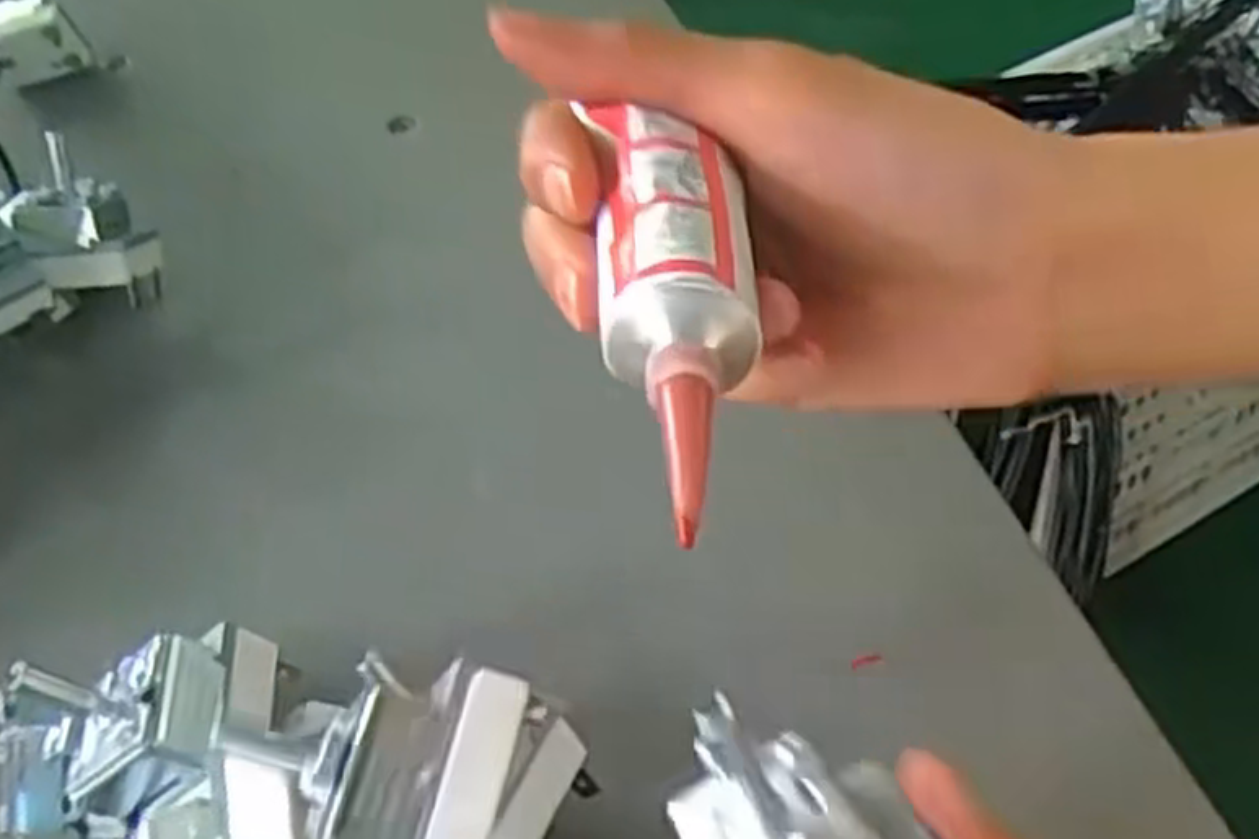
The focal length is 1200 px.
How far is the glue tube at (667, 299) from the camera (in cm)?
19.5
